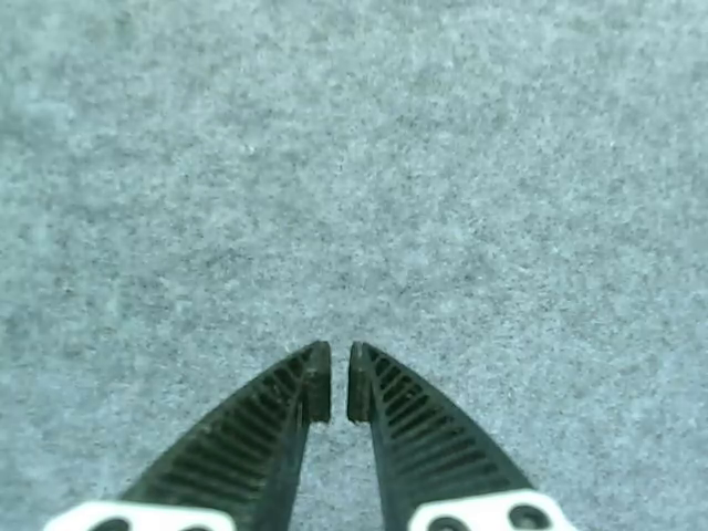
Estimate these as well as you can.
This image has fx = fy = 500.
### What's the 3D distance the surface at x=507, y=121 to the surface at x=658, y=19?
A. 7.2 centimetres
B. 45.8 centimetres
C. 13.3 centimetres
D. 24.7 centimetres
A. 7.2 centimetres

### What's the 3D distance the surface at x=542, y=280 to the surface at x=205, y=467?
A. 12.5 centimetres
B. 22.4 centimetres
A. 12.5 centimetres

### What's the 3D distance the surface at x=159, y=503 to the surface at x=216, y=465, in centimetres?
1.1 centimetres

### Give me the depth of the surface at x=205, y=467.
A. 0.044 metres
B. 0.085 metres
B. 0.085 metres

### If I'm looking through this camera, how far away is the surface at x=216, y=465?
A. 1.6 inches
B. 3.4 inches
B. 3.4 inches

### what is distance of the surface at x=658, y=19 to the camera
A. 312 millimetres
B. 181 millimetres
B. 181 millimetres

